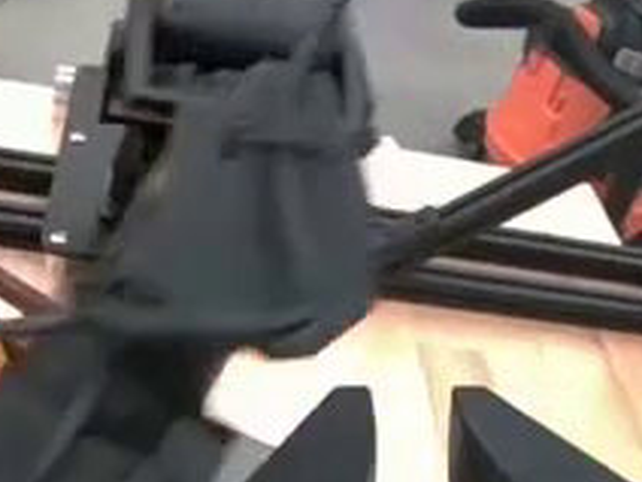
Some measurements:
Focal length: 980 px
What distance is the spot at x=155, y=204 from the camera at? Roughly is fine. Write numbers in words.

twenty-six centimetres

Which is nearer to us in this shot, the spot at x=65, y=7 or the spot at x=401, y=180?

the spot at x=401, y=180

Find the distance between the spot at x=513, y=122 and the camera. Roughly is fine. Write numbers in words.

two hundred twenty-five centimetres

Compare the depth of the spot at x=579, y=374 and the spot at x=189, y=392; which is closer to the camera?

the spot at x=189, y=392

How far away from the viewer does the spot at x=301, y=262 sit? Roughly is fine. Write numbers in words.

twenty-six centimetres

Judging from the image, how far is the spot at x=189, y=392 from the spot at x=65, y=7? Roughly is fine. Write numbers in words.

two hundred fifty-five centimetres

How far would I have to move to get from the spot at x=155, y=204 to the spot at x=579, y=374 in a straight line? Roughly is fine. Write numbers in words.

forty-two centimetres

